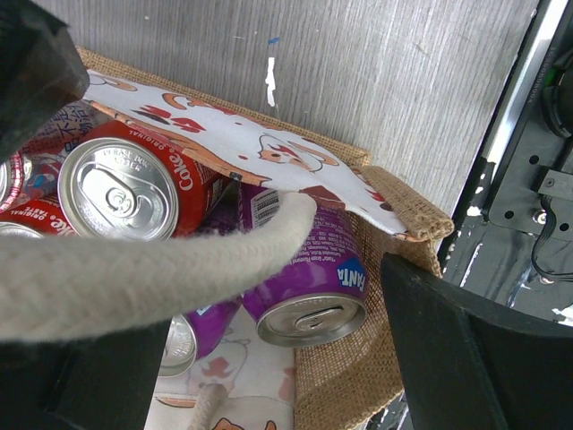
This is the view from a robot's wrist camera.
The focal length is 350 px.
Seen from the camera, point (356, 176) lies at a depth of 7 inches.
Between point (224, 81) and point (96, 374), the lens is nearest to point (96, 374).
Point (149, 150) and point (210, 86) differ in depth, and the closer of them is point (149, 150).
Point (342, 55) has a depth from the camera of 9 inches.
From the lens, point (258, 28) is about 9 inches away.
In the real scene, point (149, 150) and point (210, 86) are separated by 5 inches, point to point.
